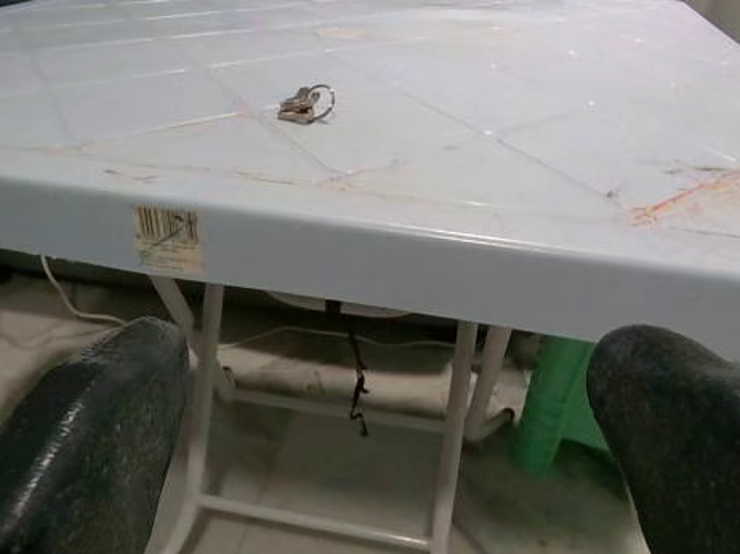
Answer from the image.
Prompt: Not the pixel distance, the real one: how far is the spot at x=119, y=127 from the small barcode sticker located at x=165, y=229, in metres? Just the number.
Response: 0.118

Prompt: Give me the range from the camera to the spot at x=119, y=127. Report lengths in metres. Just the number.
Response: 0.376

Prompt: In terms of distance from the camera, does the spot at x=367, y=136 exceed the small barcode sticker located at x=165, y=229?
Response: Yes

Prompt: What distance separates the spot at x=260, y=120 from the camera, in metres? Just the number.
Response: 0.398

